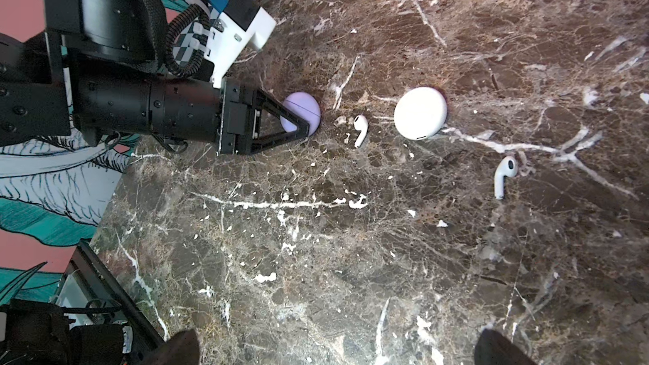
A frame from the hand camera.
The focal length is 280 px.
> How far should I advance the hand so its fingertips are level with the white earbud at pixel (508, 167)?
14.0 cm along the approach axis.
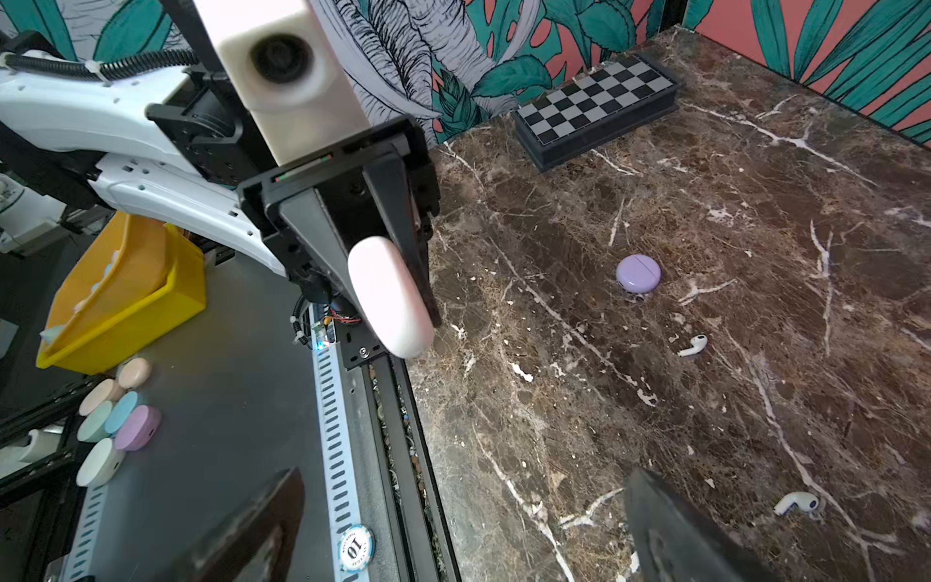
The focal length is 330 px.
> How far should I advance the hand so its fingertips are level with the white earbud at pixel (803, 500)?
11.6 cm along the approach axis.
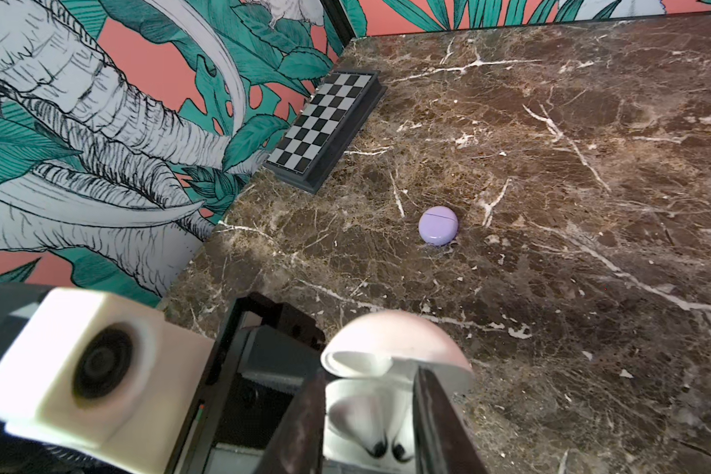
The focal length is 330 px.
> How far should I advance the hand so its fingertips are level with the charging case at pixel (388, 342)?
1.1 cm along the approach axis.
